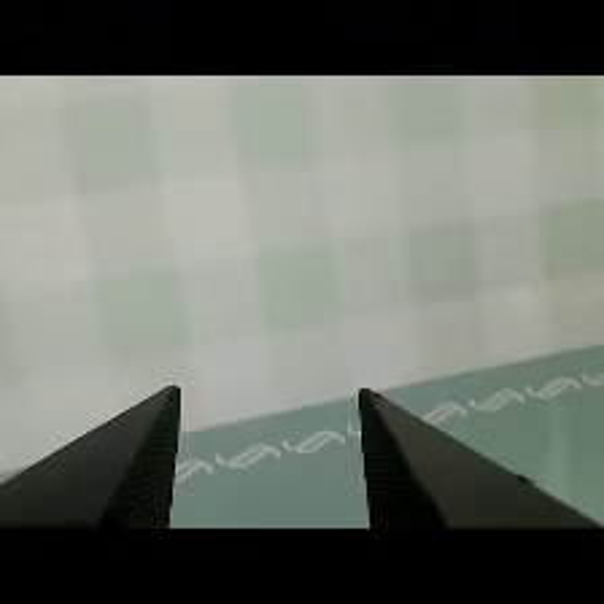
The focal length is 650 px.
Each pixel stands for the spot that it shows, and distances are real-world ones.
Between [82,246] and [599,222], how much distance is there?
272 millimetres

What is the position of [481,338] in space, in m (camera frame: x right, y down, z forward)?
(0.107, 0.014, 0.346)

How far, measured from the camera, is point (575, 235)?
1.155 ft

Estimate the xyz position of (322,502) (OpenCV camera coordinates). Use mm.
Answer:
(21, 99, 335)

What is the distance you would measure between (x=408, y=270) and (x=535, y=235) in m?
0.074

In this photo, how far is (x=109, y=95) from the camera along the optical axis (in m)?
0.292

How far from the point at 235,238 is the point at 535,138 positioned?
167 mm

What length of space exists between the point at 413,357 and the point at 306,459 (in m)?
0.077

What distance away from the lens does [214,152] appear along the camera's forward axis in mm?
305

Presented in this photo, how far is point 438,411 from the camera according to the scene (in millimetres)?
345

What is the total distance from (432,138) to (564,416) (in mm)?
171

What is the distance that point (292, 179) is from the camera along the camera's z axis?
0.315 m

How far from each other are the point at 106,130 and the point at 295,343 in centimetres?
13.4

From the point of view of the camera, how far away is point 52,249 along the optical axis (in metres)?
0.295

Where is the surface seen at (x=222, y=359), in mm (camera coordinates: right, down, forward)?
(-29, 23, 318)

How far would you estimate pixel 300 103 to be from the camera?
1.021 feet

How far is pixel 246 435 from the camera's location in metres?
0.324

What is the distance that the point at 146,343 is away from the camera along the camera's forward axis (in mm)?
309
